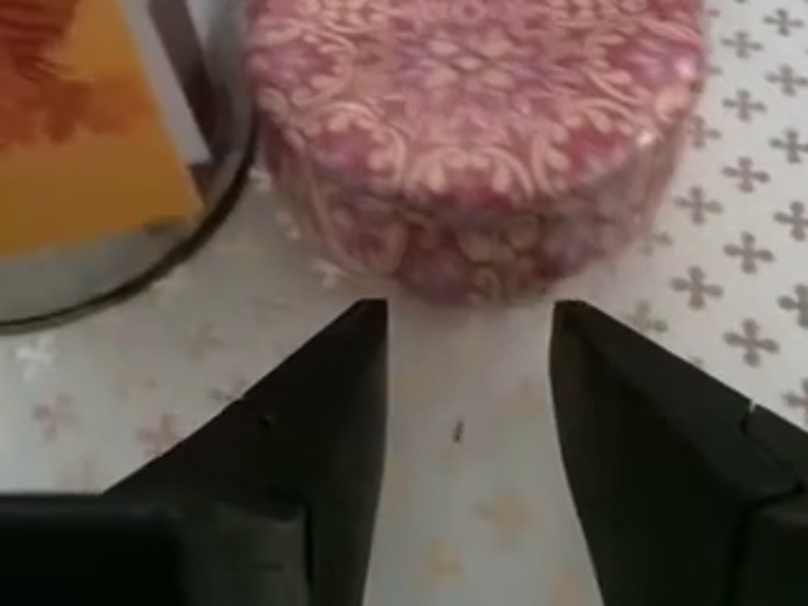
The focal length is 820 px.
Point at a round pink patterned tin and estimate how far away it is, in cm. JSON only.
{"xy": [475, 36], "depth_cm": 10.9}
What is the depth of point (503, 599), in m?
0.104
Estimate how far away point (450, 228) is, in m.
0.099
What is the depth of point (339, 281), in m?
0.132
